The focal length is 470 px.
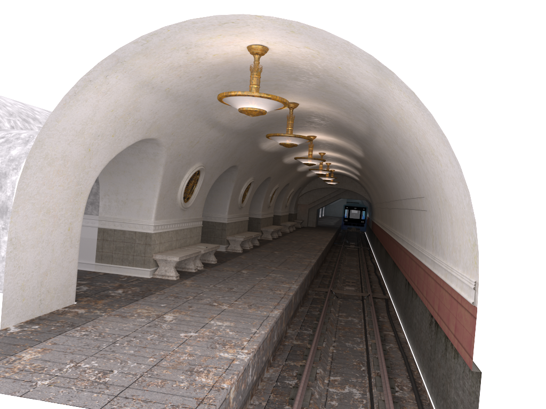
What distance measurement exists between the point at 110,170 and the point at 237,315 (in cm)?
457

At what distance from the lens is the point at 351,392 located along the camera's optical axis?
7.77 meters

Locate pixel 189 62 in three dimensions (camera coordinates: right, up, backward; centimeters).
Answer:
(-121, 205, -681)

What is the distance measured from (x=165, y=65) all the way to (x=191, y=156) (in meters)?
4.33

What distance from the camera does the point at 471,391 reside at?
531 centimetres

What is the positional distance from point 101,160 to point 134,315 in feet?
8.14

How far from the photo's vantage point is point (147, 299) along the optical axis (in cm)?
825

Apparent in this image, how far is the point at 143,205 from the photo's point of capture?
1024 cm

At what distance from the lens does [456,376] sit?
237 inches

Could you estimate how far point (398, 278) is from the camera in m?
14.1

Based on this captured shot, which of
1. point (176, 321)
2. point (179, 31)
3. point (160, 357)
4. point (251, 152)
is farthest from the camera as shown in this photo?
point (251, 152)

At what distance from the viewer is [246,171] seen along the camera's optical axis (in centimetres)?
1623

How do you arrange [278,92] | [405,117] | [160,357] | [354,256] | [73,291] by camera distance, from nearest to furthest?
1. [160,357]
2. [405,117]
3. [73,291]
4. [278,92]
5. [354,256]

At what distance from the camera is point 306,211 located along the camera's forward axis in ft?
118

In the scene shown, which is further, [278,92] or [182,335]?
[278,92]

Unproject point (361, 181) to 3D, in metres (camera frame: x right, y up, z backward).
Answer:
(5.28, 1.38, -28.15)

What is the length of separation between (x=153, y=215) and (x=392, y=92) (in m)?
6.19

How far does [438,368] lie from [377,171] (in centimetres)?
867

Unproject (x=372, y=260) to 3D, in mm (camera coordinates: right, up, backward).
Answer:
(5571, -3105, -26348)

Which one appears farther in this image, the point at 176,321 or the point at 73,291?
the point at 73,291

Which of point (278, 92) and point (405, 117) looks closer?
point (405, 117)

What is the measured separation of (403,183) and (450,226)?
423cm

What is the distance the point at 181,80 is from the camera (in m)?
7.36
